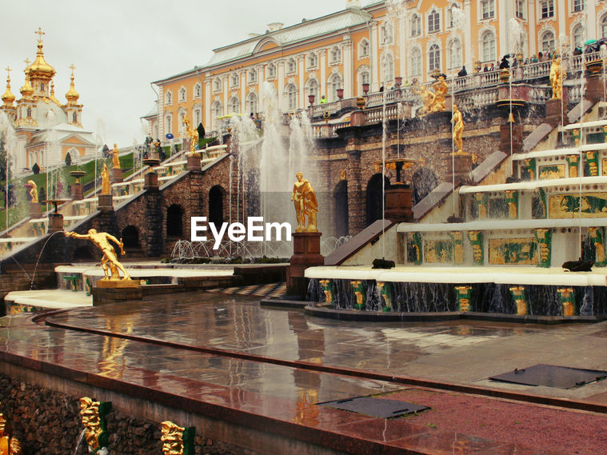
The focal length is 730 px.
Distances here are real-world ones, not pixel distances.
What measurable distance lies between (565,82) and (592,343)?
862 inches

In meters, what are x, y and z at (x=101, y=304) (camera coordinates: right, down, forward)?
(-4.47, 1.70, 16.30)

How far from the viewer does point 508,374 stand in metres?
7.21

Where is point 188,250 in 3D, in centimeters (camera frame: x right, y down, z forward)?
(-541, 109, 3460)

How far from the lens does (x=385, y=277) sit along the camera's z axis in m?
12.4

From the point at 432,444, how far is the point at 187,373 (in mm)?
3629

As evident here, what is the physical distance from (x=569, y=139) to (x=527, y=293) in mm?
12394

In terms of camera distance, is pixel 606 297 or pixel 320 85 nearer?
pixel 606 297

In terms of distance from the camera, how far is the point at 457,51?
49.2 meters

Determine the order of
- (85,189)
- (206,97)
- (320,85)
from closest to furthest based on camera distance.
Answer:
(85,189), (320,85), (206,97)

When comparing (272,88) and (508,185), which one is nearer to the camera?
(508,185)

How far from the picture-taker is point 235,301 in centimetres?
1627

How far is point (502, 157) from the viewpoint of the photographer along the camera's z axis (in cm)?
2121

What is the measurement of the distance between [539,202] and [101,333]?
11.2 m

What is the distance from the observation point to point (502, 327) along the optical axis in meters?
10.7

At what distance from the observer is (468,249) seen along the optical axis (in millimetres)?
16497

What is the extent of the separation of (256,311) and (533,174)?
10.2m

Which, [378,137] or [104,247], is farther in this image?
[378,137]

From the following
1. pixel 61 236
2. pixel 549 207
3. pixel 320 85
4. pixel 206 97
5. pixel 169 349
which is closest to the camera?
pixel 169 349

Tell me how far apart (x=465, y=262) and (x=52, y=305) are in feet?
33.3

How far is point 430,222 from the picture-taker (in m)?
18.6

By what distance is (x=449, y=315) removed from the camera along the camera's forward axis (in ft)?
38.7

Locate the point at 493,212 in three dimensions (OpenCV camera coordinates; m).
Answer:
(5.00, -0.40, 19.16)
